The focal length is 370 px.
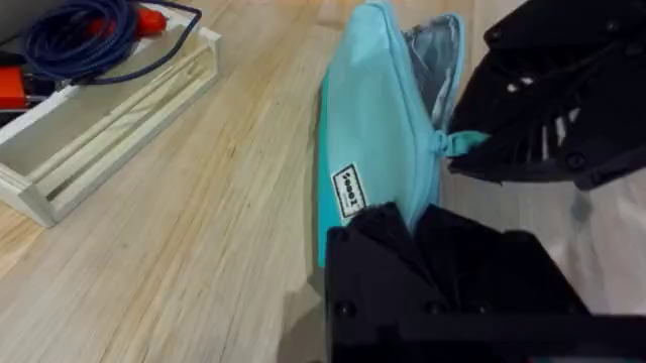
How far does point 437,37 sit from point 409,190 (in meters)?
0.135

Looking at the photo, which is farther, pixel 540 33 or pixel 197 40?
pixel 197 40

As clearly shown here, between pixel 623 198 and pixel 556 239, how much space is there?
10.1 cm

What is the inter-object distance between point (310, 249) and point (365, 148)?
0.266 ft

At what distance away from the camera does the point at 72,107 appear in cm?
24.2

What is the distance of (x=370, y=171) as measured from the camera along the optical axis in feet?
0.693

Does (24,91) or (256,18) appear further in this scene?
(256,18)

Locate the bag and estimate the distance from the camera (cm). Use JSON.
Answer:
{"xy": [373, 131], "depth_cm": 22.2}

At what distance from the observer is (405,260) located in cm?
14.7

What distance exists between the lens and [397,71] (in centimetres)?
21.0

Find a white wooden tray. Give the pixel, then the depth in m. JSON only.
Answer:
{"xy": [101, 111], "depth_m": 0.264}

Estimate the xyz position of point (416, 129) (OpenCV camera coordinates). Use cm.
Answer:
(5.4, -3.1, 20.6)

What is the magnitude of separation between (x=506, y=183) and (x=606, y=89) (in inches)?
7.43

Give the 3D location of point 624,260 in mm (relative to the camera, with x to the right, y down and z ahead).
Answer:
(247, 61, 298)

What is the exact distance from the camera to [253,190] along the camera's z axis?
272 mm

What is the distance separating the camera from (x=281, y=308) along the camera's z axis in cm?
22.9

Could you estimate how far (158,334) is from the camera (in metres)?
0.209

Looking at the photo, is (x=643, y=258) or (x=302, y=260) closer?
(x=302, y=260)

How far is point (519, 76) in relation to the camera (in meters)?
0.175
